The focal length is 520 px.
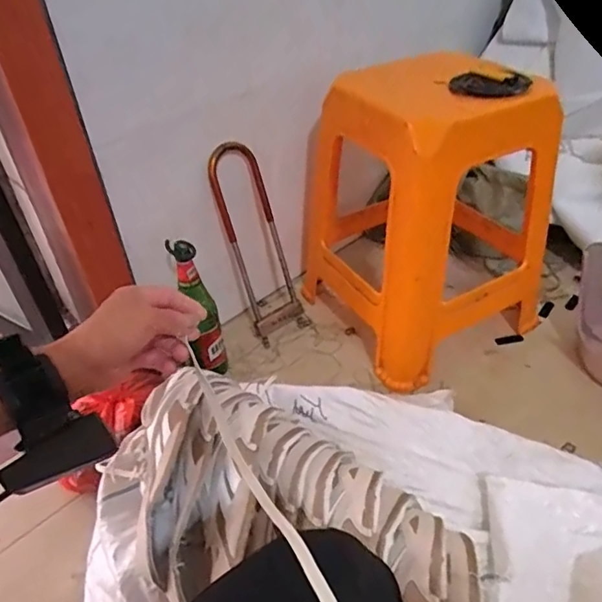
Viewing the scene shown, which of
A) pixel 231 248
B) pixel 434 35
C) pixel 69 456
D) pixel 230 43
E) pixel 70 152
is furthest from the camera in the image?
pixel 434 35

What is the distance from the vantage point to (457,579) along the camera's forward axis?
492mm

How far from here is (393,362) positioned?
3.090 feet

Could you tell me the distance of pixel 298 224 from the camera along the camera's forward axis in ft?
4.280

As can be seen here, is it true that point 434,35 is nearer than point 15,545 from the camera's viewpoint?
No

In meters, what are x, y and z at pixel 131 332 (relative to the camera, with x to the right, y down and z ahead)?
(-0.124, 0.023, 0.378)

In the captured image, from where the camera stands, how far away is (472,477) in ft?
2.351

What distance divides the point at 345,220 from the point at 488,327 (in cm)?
36.1

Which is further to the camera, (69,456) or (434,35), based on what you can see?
(434,35)

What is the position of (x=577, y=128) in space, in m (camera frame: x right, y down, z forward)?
(0.625, -0.390, 1.171)

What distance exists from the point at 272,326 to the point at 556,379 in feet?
1.846

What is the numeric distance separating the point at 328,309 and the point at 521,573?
612mm

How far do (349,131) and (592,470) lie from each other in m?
0.675

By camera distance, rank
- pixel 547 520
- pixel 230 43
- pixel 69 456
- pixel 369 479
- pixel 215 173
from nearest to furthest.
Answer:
pixel 69 456, pixel 369 479, pixel 547 520, pixel 230 43, pixel 215 173

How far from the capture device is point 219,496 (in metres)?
0.560

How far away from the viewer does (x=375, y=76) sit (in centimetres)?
85.1

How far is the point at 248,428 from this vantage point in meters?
0.586

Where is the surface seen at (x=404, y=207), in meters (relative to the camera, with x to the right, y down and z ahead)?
(0.161, -0.146, 0.805)

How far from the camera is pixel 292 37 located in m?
0.984

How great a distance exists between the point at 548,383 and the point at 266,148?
2.480 ft

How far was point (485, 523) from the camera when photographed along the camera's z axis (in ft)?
2.223

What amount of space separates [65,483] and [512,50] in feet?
4.542

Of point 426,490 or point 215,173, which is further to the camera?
point 215,173
